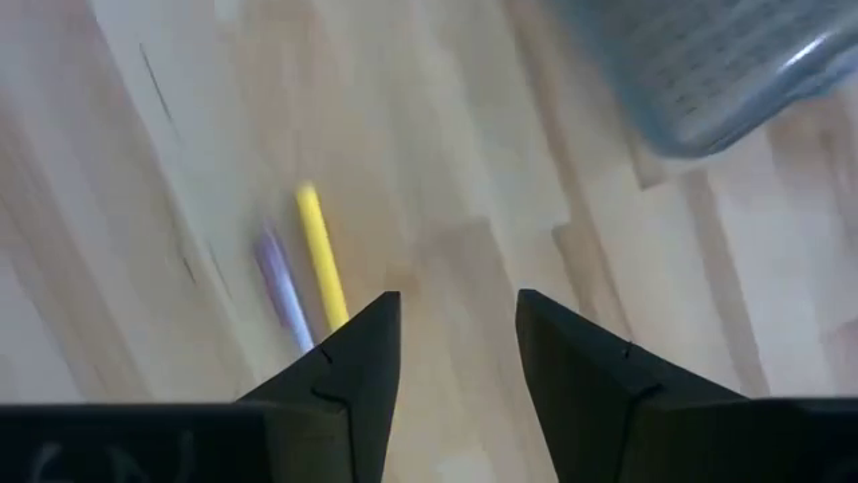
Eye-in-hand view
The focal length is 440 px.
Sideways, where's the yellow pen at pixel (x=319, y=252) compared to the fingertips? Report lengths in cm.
left by 6.2 cm

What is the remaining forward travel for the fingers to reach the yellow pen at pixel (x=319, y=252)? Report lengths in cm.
approx. 9.7 cm

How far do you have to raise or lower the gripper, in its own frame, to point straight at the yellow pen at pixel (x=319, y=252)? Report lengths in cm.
down by 2.3 cm

